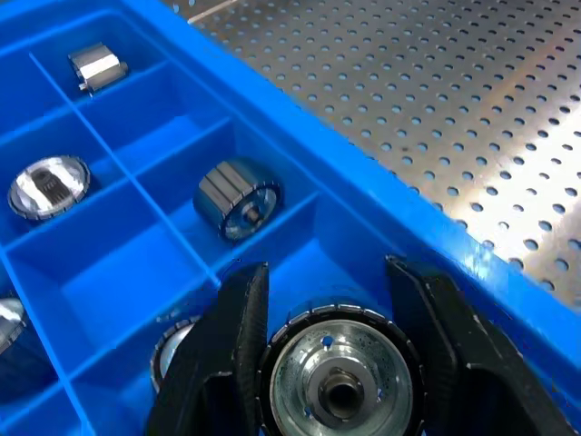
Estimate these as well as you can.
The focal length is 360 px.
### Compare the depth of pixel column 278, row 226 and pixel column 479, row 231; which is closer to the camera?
pixel column 278, row 226

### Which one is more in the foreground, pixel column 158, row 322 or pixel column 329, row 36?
pixel column 158, row 322

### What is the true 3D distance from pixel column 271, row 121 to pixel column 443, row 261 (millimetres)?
78 millimeters

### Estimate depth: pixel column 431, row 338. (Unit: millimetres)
75 millimeters

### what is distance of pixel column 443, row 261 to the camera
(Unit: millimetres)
100 millimeters

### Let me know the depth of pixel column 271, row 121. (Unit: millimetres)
136 millimeters

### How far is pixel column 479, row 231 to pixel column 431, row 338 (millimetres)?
134 millimeters

